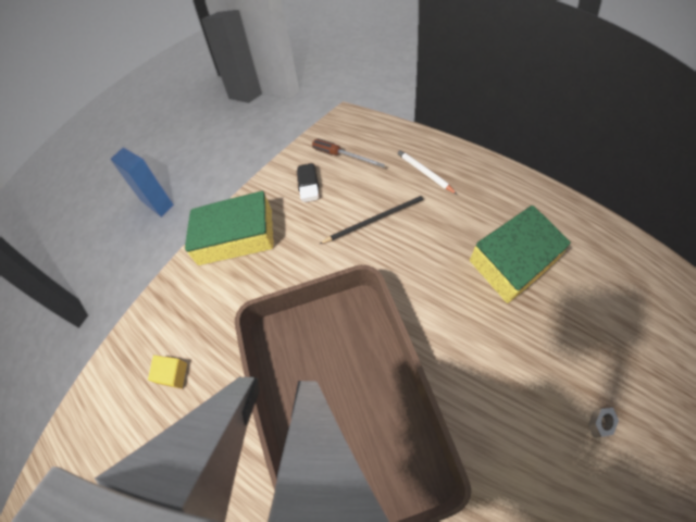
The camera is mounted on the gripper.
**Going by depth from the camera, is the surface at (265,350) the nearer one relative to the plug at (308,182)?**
yes

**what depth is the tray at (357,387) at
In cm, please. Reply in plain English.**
25.3 cm or so.

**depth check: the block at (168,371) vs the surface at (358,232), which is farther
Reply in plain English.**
The surface at (358,232), I'd say.

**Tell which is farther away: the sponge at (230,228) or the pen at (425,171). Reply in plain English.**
The pen lies farther out.

